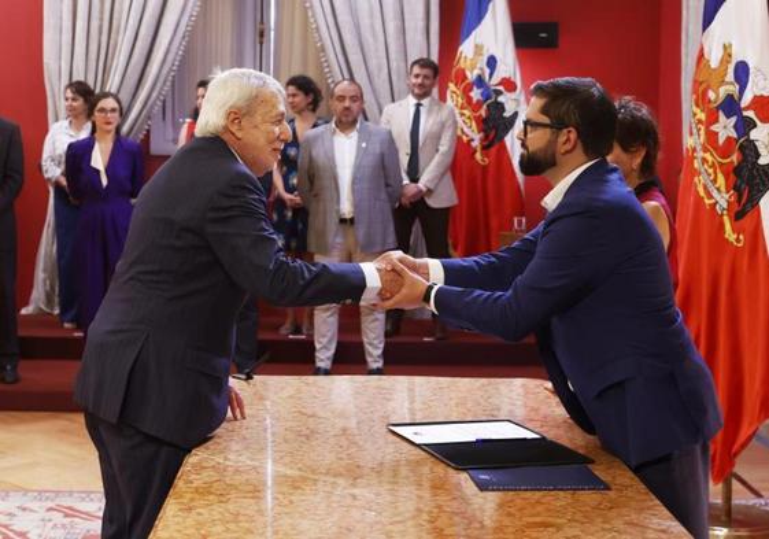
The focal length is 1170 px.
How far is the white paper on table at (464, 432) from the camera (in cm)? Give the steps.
Edge pixels: (397, 434), (530, 429)
Real size ≈ 28.0 cm
Apparent size = √((530 − 397)² + (434 − 429)²) = 133 px
Depth = focal length × real size / apparent size = 1170 × 28.0 / 133 = 246.3 cm
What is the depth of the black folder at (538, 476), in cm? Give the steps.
Edge pixels: (470, 478), (599, 477)
Real size ≈ 23.5 cm
Apparent size = √((599 − 470)² + (478 − 477)²) = 129 px
Depth = focal length × real size / apparent size = 1170 × 23.5 / 129 = 213.1 cm
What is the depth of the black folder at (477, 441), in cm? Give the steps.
Edge pixels: (388, 425), (592, 462)
Real size ≈ 40.6 cm
Apparent size = √((592 − 388)² + (462 − 425)²) = 207 px
Depth = focal length × real size / apparent size = 1170 × 40.6 / 207 = 229.5 cm
